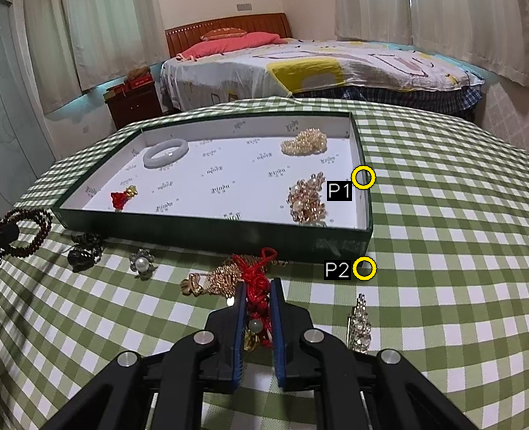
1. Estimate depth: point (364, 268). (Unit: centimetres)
15.3 centimetres
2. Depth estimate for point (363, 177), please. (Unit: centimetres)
18.1 centimetres
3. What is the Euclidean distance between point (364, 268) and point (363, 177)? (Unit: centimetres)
7.1 centimetres
